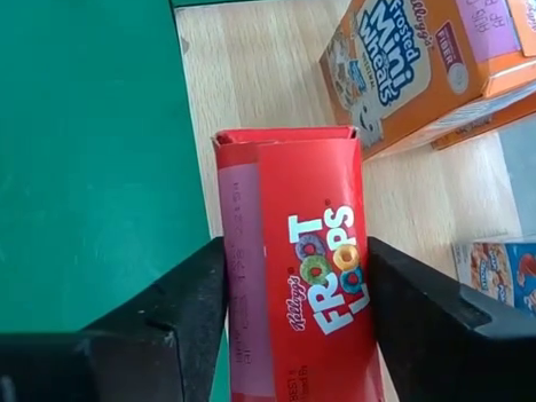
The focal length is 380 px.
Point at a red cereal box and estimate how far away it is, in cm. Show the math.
Location: (301, 339)
Endpoints: (227, 271), (366, 261)
Apparent span = sqrt((366 - 227)^2 + (271 - 261)^2) = 139 px
Real span: about 3.4 cm
Depth = focal length * real span / apparent span = 380 * 3.4 / 139 = 9.3 cm
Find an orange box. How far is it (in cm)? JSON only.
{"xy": [439, 54], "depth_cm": 12.8}
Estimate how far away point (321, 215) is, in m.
0.089
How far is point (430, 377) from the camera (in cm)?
7.0
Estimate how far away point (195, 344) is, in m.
0.071
